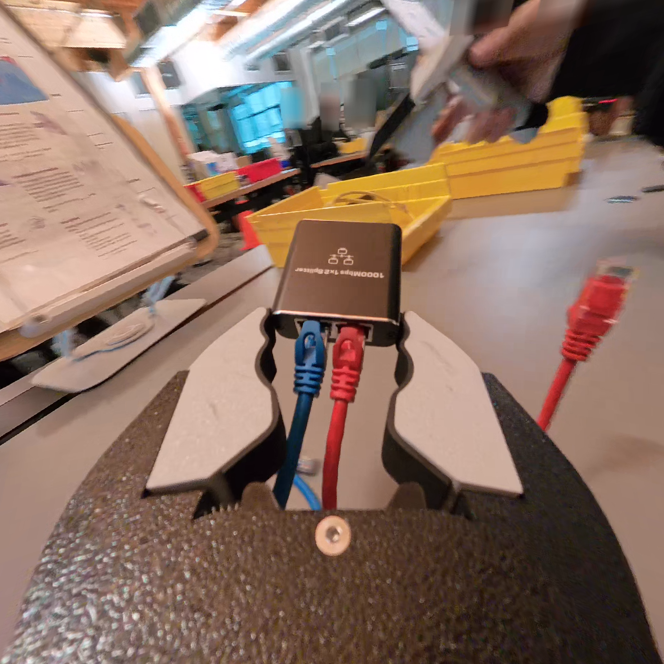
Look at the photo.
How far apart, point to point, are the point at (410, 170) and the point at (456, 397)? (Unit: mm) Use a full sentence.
A straight line from the point at (410, 170) to the point at (456, 397) would be 541 mm long.
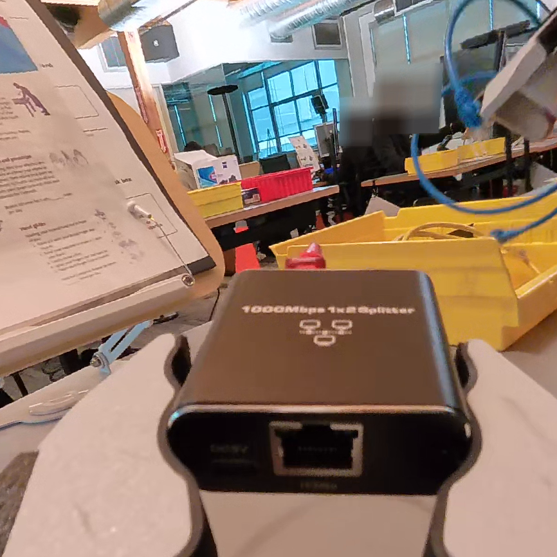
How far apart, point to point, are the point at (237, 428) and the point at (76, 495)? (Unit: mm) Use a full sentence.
A straight line from the point at (237, 428) to the point at (76, 495) would be 27 mm long.
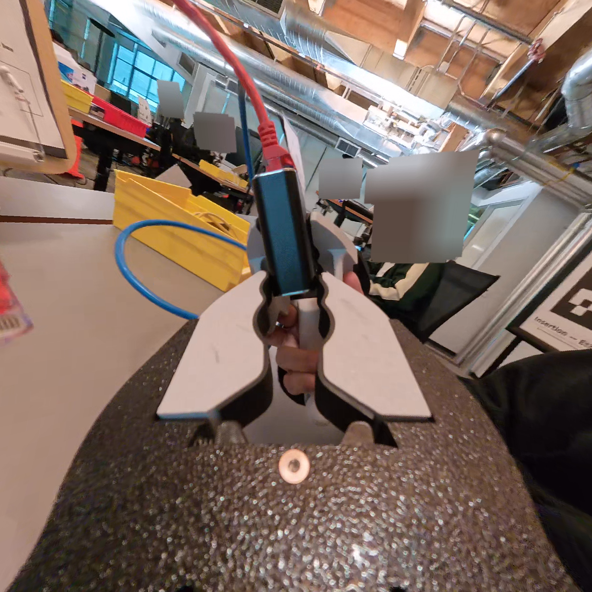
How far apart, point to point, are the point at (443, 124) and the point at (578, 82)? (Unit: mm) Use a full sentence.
A straight line from the point at (443, 124) to the point at (578, 82) would be 1761 mm long.
